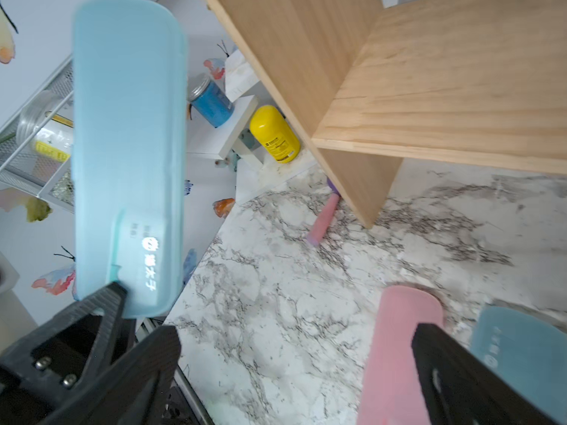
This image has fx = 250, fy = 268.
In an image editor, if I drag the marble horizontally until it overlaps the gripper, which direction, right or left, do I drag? left
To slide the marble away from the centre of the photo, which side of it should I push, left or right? left
